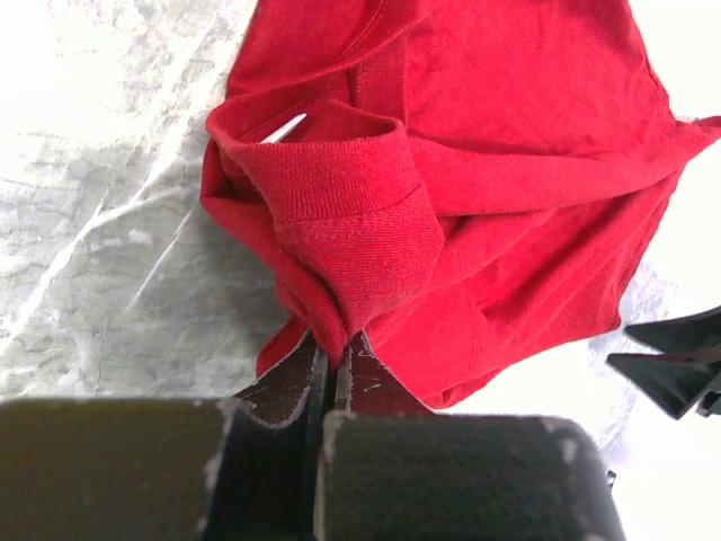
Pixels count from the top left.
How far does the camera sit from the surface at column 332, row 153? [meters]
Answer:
About 0.118 meters.
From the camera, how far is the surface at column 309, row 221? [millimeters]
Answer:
About 121 millimeters.
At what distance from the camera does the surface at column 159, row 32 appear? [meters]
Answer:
About 0.158 meters.
